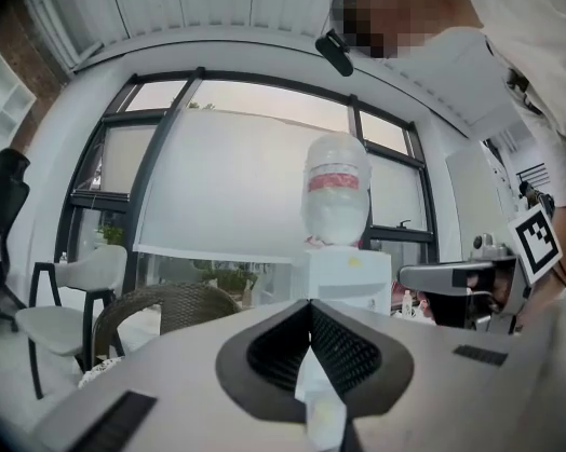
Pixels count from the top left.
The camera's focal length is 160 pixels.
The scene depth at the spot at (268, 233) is 109.4 cm.
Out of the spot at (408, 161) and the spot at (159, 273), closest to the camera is the spot at (159, 273).
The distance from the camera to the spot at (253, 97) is 127.7 cm.
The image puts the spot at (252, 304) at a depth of 104.7 cm.
